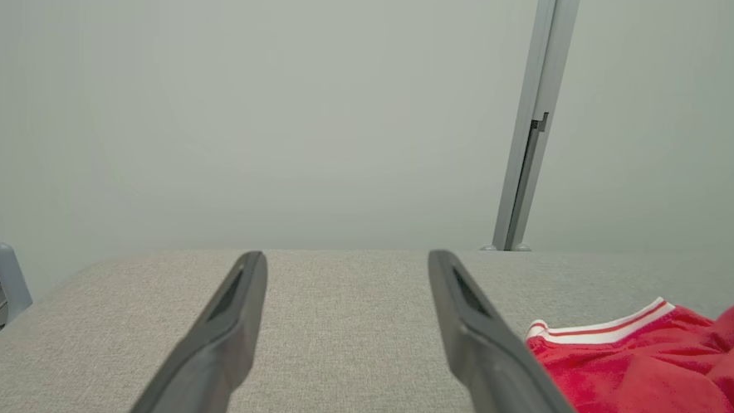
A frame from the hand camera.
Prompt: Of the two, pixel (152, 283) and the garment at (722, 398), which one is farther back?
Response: pixel (152, 283)

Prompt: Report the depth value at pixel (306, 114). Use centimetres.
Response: roughly 70.1 cm

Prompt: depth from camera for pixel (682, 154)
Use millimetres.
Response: roughly 784 mm

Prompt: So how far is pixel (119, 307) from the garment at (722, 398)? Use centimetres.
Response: roughly 46.0 cm

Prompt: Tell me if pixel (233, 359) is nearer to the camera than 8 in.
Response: yes

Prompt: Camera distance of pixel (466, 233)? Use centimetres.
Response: roughly 81.7 cm

